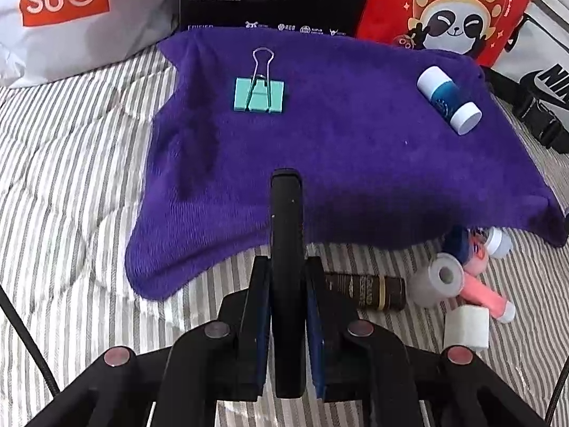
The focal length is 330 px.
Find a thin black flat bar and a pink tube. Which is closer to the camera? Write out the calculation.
Thin black flat bar: pixel (286, 218), depth ≈ 11.1 cm
Pink tube: pixel (485, 293), depth ≈ 20.0 cm
Depths: 11.1 < 20.0
Answer: thin black flat bar
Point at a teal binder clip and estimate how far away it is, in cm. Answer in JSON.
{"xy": [259, 94], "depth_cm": 26.9}
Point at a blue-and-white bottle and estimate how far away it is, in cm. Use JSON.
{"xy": [447, 100], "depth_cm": 29.9}
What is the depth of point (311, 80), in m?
0.313
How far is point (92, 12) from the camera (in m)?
0.214
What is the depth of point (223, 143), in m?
0.247
